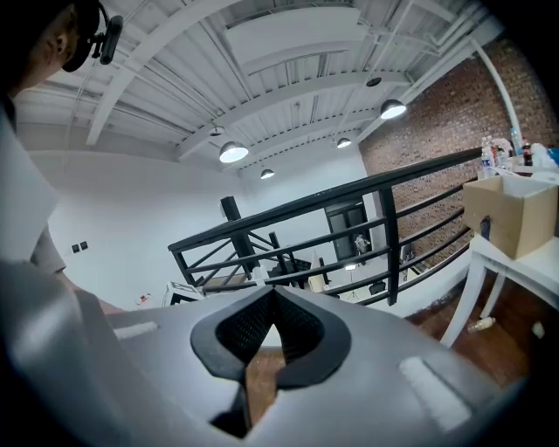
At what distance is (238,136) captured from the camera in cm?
313.4

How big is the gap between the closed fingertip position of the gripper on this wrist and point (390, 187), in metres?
0.762

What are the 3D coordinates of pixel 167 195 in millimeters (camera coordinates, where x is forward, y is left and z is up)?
(2088, 2086, 452)

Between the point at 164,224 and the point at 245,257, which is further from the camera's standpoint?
the point at 164,224

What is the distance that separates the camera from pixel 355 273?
4.815 meters

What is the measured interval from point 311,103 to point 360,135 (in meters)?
3.054

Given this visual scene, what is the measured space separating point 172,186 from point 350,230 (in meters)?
3.055

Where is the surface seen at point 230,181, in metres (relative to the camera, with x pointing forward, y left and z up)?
(4.590, 1.687, 1.410)

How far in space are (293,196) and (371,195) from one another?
11.958ft

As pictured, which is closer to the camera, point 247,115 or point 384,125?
point 247,115

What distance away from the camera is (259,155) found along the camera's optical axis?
502.9 cm

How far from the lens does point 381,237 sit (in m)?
4.919

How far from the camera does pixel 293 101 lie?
203.0 cm

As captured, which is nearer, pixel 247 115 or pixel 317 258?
pixel 247 115

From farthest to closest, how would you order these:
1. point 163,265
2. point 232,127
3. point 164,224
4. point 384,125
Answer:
point 384,125, point 232,127, point 164,224, point 163,265

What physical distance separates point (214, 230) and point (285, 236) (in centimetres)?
548.7

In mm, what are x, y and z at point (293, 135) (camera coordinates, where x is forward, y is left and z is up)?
(3704, -527, 2624)

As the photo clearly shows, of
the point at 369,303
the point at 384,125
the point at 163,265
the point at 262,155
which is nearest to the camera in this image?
the point at 369,303

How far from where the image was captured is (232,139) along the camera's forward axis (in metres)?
3.156

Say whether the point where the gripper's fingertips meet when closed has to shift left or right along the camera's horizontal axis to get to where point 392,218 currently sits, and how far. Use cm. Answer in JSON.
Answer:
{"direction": "right", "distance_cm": 61.9}

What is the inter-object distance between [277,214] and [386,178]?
58.2 cm

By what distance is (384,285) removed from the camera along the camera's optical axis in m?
2.547

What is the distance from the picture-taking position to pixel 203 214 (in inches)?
116.74

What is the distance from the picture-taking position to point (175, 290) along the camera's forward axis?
19.0cm

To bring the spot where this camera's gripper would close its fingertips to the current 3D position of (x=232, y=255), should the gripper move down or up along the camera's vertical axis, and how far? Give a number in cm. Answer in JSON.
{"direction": "down", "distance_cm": 39.7}

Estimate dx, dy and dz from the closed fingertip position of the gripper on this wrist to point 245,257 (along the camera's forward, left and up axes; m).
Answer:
(0.656, 0.175, -0.178)

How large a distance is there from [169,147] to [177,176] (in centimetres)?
70.7
